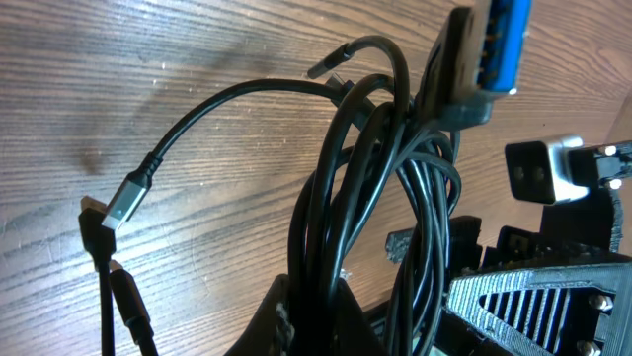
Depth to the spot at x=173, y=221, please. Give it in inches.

8.8 in.

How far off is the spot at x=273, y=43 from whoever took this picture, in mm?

213 mm.

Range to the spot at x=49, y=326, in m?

0.203 m.

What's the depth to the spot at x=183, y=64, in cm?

18.8 cm.

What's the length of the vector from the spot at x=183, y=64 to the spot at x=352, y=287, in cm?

29.4 cm.

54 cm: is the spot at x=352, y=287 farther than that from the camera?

No.

